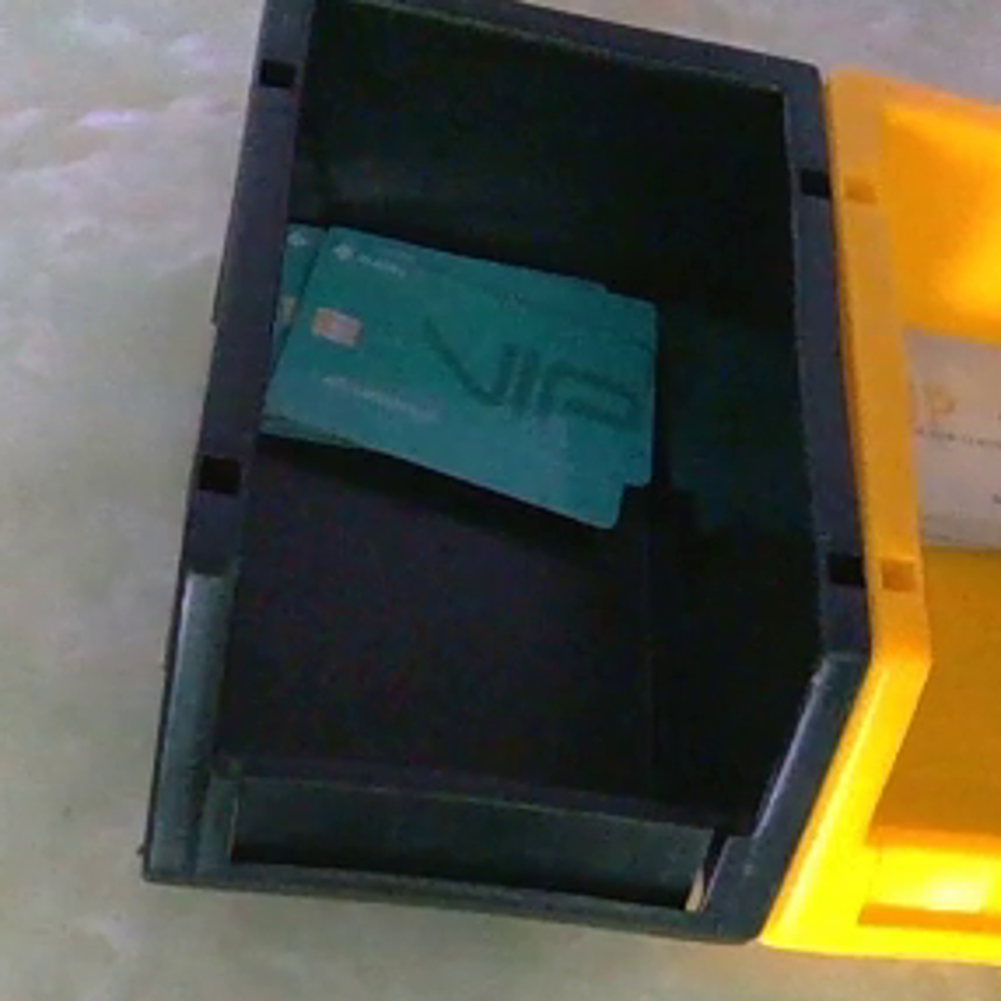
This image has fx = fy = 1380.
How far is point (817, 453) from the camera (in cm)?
25.4
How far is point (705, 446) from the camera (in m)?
0.303
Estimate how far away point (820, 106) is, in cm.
28.8
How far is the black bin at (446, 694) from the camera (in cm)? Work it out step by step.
Physical size ≈ 18.3 cm
Edges: (485, 907), (599, 22)
Apparent size = √((599 − 485)² + (907 − 22)²) = 892 px
Depth = focal length × physical size / apparent size = 1380 × 18.3 / 892 = 28.3 cm
